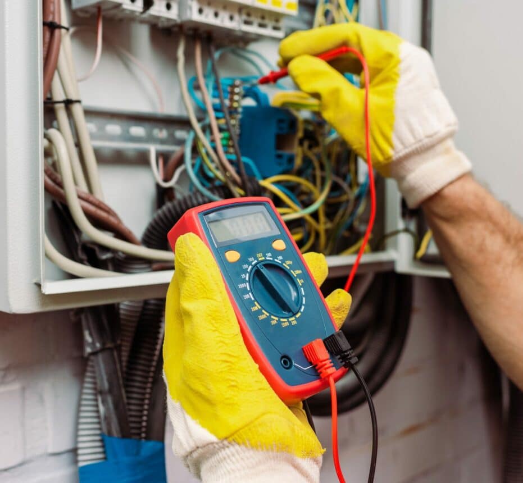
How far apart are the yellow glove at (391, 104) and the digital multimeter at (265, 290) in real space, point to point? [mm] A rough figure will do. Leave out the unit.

230

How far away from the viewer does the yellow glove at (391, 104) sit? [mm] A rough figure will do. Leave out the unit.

679

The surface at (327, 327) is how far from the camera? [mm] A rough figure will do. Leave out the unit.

542

